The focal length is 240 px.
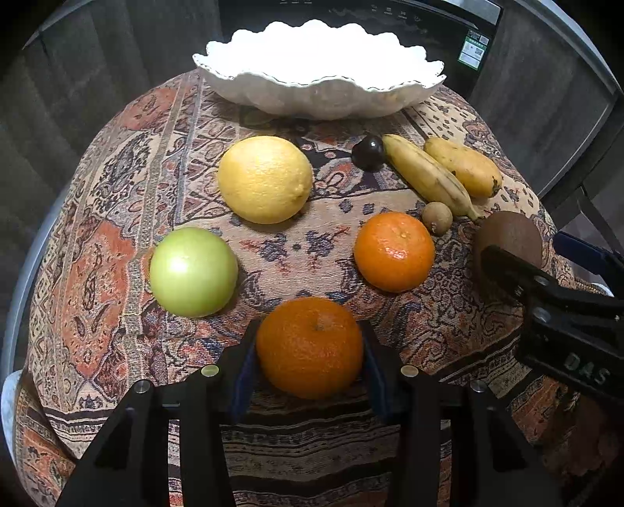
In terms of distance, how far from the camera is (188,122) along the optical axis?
8.34 inches

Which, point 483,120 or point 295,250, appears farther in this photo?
point 483,120

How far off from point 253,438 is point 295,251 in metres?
0.114

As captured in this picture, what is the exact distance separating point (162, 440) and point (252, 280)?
10.3cm

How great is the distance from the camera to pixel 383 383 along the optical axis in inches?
2.83

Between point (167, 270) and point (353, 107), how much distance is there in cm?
17.8

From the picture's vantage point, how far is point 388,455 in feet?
0.319

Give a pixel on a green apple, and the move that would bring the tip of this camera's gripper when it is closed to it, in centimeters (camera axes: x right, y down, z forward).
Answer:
[193,271], offset (-5.3, -3.2, -2.8)

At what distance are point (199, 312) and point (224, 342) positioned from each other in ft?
0.083

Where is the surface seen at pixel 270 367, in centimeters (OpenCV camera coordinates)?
(-1.6, 4.2, 9.0)

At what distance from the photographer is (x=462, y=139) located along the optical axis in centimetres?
21.2

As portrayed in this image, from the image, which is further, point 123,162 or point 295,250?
point 123,162

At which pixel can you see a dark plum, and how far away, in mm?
[369, 148], 167 mm

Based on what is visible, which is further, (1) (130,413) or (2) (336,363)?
(2) (336,363)

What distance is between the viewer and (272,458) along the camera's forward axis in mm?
97

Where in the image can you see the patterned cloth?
(97, 273)

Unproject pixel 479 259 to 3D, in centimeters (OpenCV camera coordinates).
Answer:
(11.2, -0.4, 12.9)

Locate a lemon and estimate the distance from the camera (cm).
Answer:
(265, 179), 12.0 cm

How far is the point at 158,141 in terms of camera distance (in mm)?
199

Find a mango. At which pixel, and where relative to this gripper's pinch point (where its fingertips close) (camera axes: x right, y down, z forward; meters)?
(462, 166), offset (0.123, -0.113, 0.020)

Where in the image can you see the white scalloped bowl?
[320,98]

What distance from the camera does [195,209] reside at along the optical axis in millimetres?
162

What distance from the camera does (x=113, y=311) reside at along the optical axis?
127 millimetres
